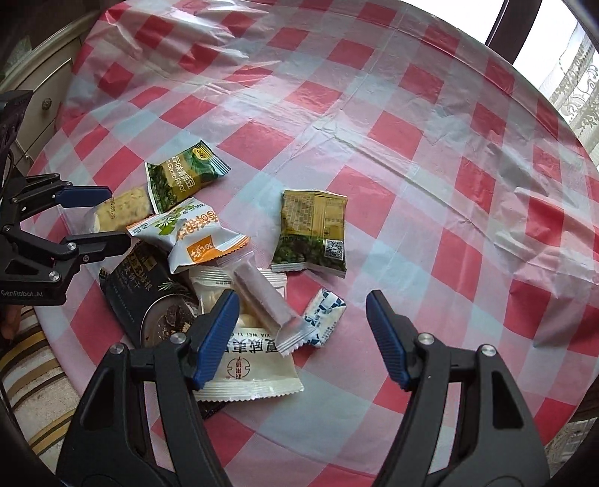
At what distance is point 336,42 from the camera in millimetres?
264

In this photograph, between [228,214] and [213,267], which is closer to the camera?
[213,267]

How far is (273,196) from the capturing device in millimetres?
183

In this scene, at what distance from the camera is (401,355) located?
0.07 m

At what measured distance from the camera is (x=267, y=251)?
162 mm

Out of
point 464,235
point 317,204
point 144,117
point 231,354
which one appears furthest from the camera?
point 144,117

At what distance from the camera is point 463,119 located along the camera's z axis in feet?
0.74

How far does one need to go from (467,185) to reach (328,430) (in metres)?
0.27

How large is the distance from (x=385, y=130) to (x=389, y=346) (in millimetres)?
232

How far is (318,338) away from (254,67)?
359 millimetres

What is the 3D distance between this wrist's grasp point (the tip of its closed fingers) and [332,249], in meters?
0.04

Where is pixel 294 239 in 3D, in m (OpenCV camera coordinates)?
(-0.006, 0.005, 0.151)

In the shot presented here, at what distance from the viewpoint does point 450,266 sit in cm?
17.3

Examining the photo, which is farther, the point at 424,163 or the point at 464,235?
the point at 424,163

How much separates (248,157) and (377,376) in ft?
0.68

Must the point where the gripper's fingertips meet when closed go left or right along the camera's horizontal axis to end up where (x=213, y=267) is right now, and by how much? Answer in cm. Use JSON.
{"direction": "left", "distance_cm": 5.7}

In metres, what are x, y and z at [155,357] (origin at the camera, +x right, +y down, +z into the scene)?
(-0.051, 0.043, 0.059)

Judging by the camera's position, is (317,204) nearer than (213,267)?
No

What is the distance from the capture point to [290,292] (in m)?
0.15

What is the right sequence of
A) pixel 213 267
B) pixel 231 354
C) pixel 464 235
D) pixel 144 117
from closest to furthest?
pixel 231 354 → pixel 213 267 → pixel 464 235 → pixel 144 117

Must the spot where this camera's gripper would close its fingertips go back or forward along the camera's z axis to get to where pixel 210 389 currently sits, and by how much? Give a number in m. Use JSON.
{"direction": "back", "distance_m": 0.039}

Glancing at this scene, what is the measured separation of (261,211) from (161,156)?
0.414ft

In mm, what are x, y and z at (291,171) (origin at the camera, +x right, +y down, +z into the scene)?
(-10, -53, 197)

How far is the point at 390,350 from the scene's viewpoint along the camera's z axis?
0.249ft

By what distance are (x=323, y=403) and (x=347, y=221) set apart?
13.6cm

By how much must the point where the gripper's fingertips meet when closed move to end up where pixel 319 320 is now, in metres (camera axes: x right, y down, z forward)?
(0.009, 0.016, 0.002)

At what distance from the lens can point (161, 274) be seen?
0.13 meters
